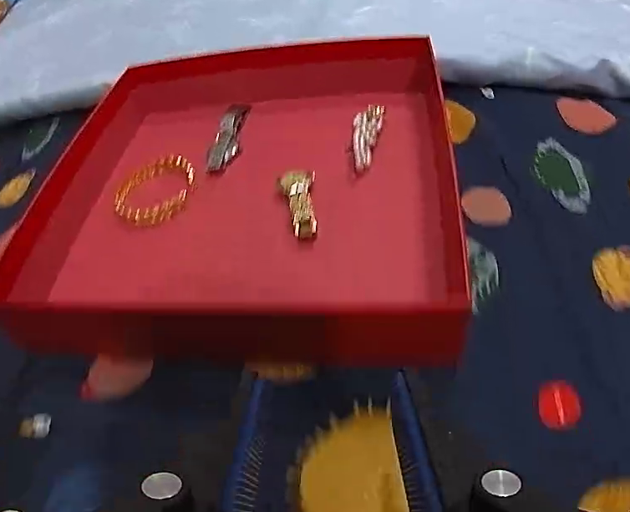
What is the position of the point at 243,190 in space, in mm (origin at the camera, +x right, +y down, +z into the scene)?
(-46, -43, 333)

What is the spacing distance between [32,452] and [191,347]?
0.349 ft

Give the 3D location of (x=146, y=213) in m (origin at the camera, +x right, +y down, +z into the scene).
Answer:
(-0.110, -0.028, 0.326)

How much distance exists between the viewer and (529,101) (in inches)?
14.12

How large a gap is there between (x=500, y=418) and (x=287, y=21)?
1.228ft

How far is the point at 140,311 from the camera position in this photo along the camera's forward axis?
8.43 inches

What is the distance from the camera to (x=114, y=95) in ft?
1.201

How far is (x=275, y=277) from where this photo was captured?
28.1 centimetres

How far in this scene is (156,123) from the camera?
0.405 metres

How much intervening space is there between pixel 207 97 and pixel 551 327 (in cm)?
30.8

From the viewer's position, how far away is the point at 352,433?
8.41 inches

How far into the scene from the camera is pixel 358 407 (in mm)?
221

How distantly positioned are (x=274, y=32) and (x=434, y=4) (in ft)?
0.496

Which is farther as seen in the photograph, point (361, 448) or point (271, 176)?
point (271, 176)

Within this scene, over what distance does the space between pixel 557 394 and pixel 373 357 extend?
87mm

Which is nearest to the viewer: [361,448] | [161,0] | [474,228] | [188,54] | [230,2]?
[361,448]

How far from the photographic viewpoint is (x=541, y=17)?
0.400 m

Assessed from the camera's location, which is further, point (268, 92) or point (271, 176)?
point (268, 92)

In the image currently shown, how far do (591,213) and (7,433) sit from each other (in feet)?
1.173

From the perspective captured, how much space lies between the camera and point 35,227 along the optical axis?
0.923 feet

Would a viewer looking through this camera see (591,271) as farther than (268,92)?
No

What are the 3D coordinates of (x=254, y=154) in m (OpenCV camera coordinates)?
(-0.043, -0.071, 0.358)

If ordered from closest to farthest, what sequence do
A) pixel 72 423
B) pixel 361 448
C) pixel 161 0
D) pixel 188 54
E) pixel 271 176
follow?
pixel 361 448
pixel 72 423
pixel 271 176
pixel 188 54
pixel 161 0
